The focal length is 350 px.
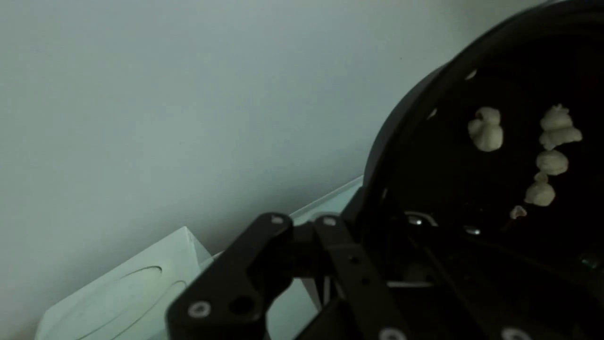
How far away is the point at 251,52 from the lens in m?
0.198

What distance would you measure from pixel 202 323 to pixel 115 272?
148 millimetres

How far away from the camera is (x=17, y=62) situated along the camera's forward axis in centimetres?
15.7

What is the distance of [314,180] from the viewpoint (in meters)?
0.257

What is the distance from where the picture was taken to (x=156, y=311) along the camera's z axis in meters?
0.167

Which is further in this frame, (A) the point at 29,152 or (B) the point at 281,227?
(A) the point at 29,152

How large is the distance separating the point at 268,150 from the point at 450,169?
0.114 meters

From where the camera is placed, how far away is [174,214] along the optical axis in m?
0.225

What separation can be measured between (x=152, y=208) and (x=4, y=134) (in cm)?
8.1

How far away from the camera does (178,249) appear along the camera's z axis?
7.70 inches

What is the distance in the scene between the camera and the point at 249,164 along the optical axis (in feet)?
0.754

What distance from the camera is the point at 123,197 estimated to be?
0.678 ft

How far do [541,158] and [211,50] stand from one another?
0.181 m

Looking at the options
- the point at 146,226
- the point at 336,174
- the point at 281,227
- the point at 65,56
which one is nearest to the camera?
the point at 281,227

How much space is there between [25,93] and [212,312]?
0.502 feet

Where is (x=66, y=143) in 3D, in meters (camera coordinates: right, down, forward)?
(-0.124, -0.015, 0.181)

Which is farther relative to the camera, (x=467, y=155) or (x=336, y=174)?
(x=336, y=174)

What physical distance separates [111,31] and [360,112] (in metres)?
0.157

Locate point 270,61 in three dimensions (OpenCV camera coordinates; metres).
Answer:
(-0.020, -0.065, 0.204)

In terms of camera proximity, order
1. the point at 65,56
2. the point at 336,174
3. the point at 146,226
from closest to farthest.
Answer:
the point at 65,56, the point at 146,226, the point at 336,174

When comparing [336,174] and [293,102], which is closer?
[293,102]

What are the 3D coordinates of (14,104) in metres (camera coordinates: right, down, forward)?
(-0.137, -0.032, 0.164)

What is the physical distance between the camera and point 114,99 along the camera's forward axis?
181 millimetres
